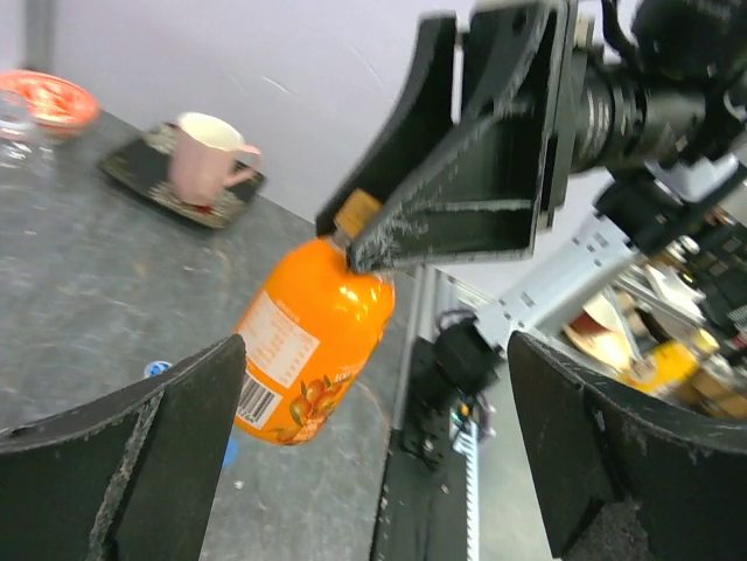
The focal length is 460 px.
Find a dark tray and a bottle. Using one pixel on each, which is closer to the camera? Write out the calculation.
Dark tray: pixel (138, 164), depth ≈ 66.4 cm
Bottle: pixel (312, 326), depth ≈ 19.2 cm
Depths: 19.2 < 66.4
Closer: bottle
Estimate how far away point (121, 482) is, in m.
0.077
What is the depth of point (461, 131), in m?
0.181
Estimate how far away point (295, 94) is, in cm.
72.6
